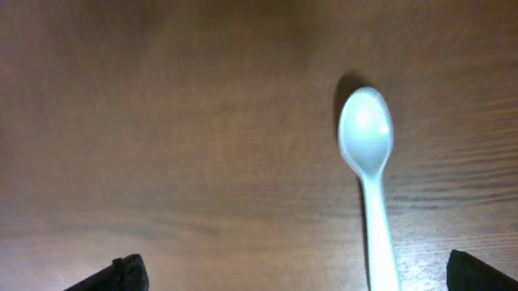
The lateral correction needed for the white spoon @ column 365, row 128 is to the right.
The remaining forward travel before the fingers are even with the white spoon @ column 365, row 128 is 11.0 cm.
